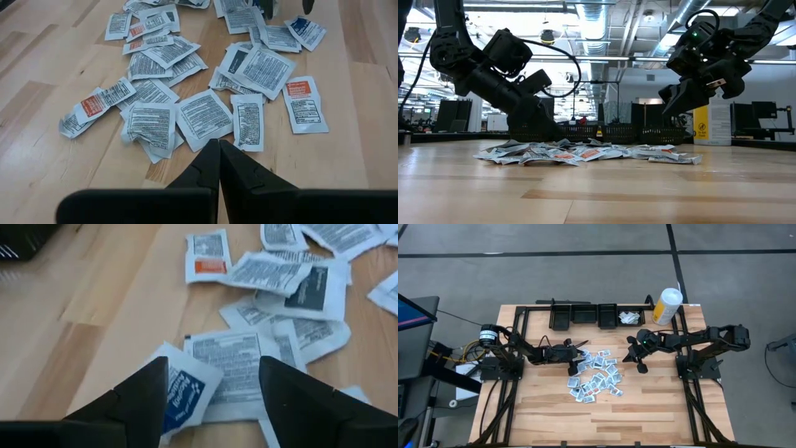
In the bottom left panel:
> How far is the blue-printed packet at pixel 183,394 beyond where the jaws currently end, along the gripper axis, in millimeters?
11 mm
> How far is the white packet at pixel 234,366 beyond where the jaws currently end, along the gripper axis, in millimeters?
21 mm
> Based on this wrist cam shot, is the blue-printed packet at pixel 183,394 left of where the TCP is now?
yep
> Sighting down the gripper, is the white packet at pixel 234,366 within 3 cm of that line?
yep
